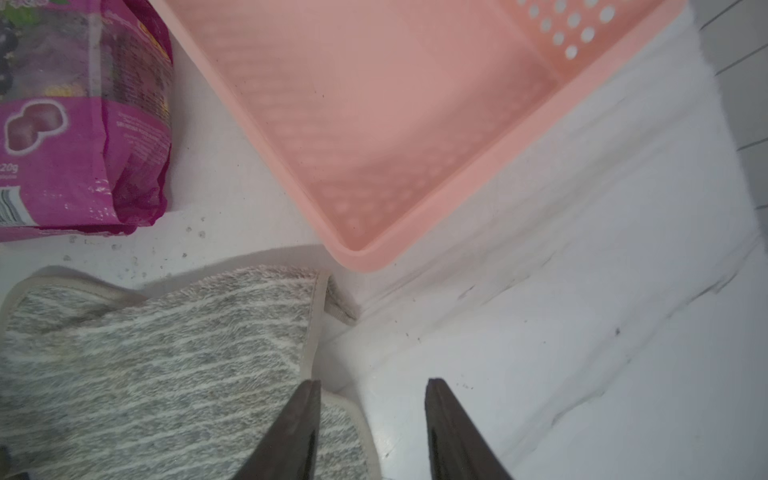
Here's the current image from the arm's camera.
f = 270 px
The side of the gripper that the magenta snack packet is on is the left.
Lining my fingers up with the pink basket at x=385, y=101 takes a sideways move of 0.5 cm to the right.
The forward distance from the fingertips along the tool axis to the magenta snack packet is 12.0 cm.
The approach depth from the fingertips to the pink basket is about 18.5 cm.
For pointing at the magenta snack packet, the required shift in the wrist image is up.
